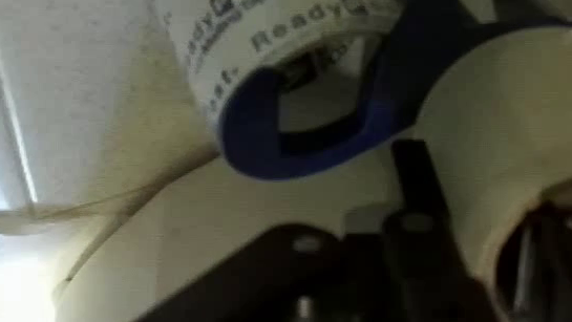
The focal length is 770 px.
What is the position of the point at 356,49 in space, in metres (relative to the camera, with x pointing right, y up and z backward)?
(0.016, 0.026, -0.176)

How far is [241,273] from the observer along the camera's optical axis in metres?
0.114

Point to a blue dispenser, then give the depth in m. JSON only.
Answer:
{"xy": [426, 45], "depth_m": 0.163}

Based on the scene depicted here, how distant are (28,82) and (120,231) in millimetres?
73

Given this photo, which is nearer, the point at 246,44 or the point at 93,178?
the point at 246,44

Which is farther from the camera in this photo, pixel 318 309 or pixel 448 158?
pixel 448 158

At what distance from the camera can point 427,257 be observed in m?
0.117

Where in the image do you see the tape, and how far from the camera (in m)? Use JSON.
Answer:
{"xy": [569, 99], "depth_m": 0.142}

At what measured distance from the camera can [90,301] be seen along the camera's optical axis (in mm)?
260

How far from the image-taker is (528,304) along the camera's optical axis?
0.444 ft

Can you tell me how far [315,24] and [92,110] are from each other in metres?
0.099

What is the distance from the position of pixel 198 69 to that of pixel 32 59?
0.189 feet

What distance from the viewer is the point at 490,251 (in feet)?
0.442

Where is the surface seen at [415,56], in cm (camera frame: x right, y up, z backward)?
(2.8, 2.3, -16.5)

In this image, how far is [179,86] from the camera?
23.4 centimetres

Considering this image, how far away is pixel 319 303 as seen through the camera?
0.386 ft

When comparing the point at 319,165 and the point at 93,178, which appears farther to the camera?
the point at 93,178

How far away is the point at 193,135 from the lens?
257 mm

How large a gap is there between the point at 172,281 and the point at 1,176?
0.059 m

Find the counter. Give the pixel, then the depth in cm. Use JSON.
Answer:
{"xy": [76, 109], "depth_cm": 22.2}
